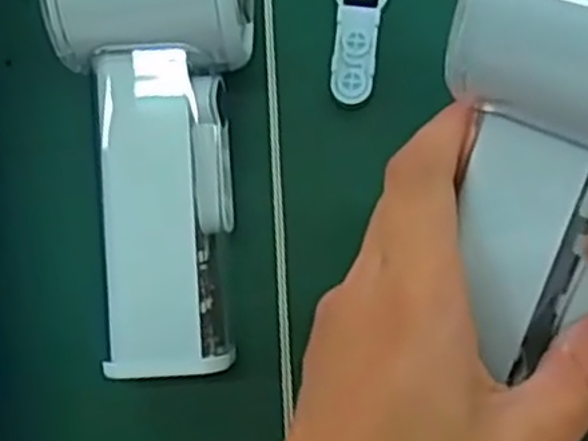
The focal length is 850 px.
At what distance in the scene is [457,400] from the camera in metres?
0.207

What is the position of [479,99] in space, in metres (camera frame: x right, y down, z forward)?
(0.048, -0.031, 0.215)

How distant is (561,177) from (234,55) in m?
0.112

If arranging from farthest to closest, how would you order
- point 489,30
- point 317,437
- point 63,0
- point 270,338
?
point 270,338
point 63,0
point 317,437
point 489,30

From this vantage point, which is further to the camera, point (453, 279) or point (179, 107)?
point (179, 107)

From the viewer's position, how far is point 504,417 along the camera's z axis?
209mm

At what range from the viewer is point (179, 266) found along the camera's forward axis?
267mm

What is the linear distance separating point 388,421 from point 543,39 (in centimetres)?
10.0

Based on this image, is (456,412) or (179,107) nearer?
(456,412)

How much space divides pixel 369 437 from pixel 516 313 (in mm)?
52

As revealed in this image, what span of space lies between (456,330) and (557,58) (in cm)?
7.1

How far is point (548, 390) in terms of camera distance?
211 mm

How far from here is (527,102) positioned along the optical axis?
0.683 ft

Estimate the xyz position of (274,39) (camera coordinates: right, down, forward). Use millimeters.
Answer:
(-7, -65, 305)

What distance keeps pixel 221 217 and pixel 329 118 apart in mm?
59

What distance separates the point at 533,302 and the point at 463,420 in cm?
3.9

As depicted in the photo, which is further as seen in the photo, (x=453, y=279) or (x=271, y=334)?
(x=271, y=334)

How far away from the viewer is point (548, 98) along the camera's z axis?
20.4 cm

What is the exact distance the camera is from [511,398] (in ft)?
0.698

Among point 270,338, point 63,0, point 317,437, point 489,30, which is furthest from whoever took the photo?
point 270,338

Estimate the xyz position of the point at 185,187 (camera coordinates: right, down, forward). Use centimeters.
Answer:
(-3.4, -1.0, 26.7)

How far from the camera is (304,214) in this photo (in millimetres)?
298

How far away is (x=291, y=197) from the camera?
0.299 m
